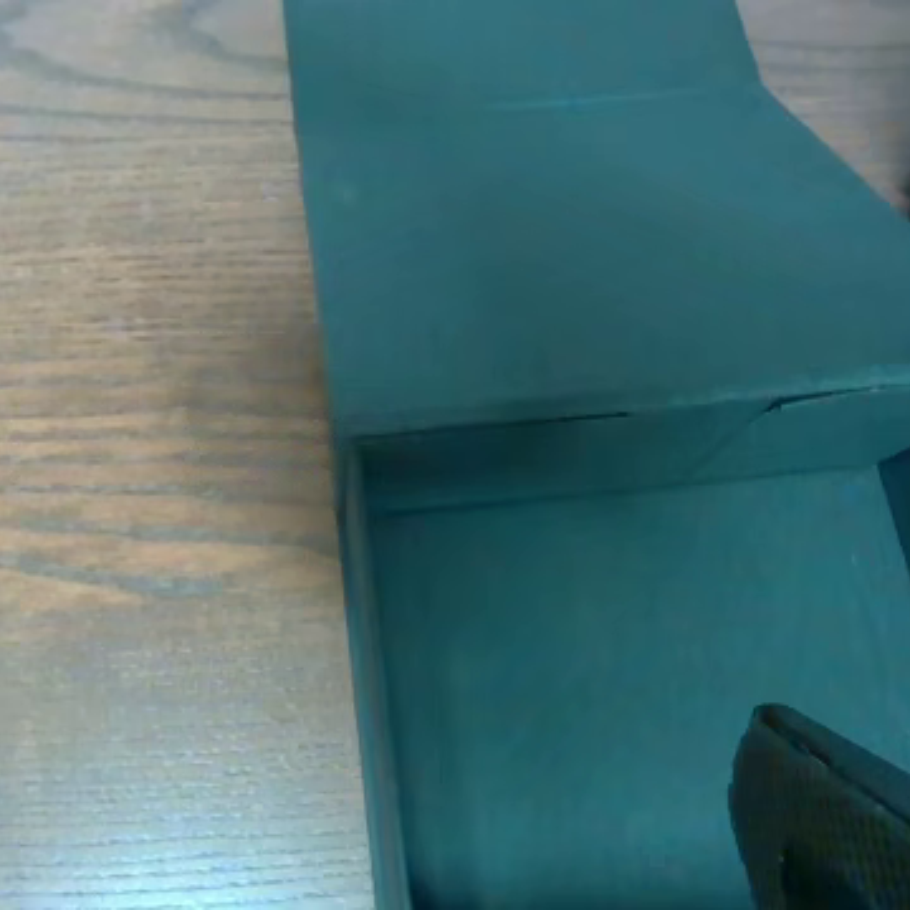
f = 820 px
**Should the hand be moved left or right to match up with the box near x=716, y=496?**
right

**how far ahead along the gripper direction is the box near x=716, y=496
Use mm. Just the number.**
187

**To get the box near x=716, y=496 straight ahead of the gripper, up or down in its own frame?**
down

